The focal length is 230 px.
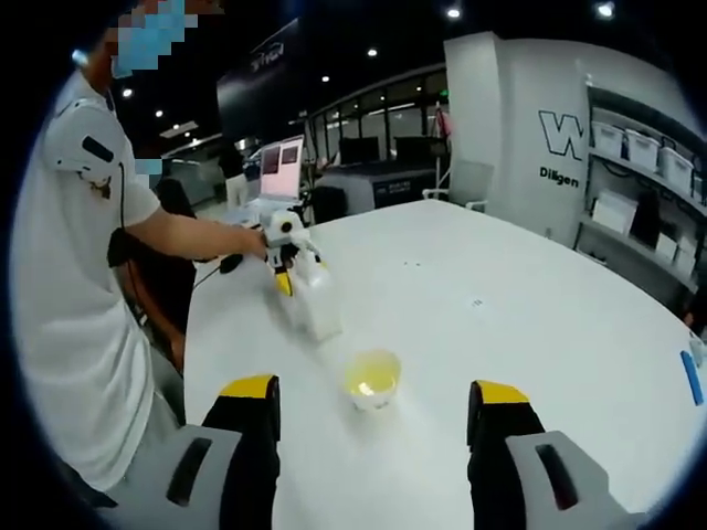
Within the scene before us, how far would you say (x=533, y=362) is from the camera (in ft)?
0.984

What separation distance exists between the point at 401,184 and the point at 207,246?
1908mm

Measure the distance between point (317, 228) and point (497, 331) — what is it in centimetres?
74.1

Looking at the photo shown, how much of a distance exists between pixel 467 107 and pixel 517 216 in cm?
119.0

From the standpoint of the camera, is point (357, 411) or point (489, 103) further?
point (489, 103)

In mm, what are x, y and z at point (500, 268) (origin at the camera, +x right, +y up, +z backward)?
(377, 8, -559)

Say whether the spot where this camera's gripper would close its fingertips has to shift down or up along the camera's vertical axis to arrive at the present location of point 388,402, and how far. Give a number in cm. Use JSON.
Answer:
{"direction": "down", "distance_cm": 11.1}

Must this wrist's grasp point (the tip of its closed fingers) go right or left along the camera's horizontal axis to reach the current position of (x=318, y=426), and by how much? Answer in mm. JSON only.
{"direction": "left", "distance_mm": 71}

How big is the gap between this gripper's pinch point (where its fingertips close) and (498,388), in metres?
0.067

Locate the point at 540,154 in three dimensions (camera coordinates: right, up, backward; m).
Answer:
(1.554, 1.032, -1.398)

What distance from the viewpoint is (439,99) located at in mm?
2521

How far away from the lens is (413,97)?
2790mm

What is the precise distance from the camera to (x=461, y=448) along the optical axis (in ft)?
0.698

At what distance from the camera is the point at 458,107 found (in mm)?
1788

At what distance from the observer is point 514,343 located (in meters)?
0.344

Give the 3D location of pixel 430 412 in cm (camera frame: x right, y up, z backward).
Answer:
(9.2, -19.3, -26.9)

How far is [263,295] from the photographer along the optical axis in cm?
53.8

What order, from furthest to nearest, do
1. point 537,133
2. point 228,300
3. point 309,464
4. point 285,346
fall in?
point 537,133 → point 228,300 → point 285,346 → point 309,464

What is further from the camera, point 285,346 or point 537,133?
point 537,133

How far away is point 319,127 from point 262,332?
501.9cm

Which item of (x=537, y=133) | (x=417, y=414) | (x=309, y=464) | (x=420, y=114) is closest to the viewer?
(x=309, y=464)

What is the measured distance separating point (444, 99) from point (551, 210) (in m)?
2.137

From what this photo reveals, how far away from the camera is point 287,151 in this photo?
0.759 meters

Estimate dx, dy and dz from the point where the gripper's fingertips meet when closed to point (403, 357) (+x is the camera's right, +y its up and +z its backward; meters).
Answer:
(0.055, -0.084, -0.232)

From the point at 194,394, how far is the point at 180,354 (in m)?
0.500

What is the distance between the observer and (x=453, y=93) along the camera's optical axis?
1.758m

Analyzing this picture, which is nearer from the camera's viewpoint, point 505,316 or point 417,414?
point 417,414
